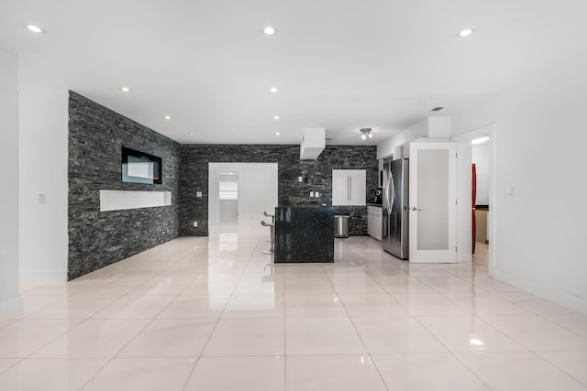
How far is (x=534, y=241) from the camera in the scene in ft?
12.2

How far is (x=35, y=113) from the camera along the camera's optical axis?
4207mm

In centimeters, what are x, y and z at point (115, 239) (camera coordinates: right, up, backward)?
(-304, -75, -530)

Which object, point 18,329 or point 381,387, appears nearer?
point 381,387

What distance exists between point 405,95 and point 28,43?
433cm

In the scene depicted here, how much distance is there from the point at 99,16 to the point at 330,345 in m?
3.14

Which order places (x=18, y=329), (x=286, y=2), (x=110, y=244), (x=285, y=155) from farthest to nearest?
(x=285, y=155) → (x=110, y=244) → (x=18, y=329) → (x=286, y=2)

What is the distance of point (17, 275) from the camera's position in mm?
3203

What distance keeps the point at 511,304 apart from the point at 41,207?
5.90 metres

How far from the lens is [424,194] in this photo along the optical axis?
17.8ft

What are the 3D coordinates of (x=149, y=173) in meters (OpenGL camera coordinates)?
(-3.07, 0.47, -6.61)

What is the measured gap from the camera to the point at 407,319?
2.90m

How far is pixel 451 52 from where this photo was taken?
3.05 meters

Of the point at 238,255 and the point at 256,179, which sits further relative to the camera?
the point at 256,179

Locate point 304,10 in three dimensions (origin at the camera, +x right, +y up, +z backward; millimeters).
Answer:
(87, 1404, -2357)

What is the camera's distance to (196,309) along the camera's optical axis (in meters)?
3.18

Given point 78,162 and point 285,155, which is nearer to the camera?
point 78,162

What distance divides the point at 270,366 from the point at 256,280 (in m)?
2.19

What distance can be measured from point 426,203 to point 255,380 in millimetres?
4442

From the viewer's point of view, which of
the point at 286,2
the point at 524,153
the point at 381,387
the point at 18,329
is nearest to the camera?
the point at 381,387

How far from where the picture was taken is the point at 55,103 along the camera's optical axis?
13.8 feet

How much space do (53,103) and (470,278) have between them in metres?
6.24

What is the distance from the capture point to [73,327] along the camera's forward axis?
2727 millimetres
